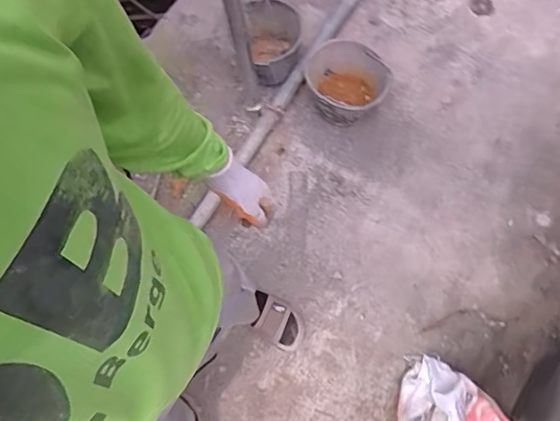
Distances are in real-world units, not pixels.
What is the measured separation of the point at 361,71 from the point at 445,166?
410 mm

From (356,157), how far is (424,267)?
16.03 inches

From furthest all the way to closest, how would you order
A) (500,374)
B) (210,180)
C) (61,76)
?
1. (500,374)
2. (210,180)
3. (61,76)

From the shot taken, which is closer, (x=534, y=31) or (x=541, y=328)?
(x=541, y=328)

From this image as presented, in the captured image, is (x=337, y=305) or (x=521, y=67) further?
(x=521, y=67)

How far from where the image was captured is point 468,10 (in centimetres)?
156.8

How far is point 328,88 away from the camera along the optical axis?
1.573 meters

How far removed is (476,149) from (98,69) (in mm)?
1349

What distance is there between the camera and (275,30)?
1.542 m

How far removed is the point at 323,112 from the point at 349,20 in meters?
0.409

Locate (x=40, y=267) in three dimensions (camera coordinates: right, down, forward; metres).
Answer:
(-0.126, 0.030, 0.259)

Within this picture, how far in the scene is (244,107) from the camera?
5.185ft

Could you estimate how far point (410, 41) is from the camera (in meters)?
1.592

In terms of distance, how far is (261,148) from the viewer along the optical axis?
1.508 m

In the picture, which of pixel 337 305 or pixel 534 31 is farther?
pixel 534 31

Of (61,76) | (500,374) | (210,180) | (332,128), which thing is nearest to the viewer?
(61,76)

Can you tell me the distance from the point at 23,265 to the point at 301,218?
122.3 centimetres

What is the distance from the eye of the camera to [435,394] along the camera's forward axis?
46.21 inches

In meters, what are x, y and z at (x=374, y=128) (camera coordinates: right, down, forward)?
(0.313, -0.269, 1.502)

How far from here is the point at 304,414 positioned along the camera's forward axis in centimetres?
127.4

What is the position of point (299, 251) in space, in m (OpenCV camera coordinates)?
(0.064, 0.123, 1.414)

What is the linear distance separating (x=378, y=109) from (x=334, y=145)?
0.632 feet

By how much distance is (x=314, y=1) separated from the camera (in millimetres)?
1720
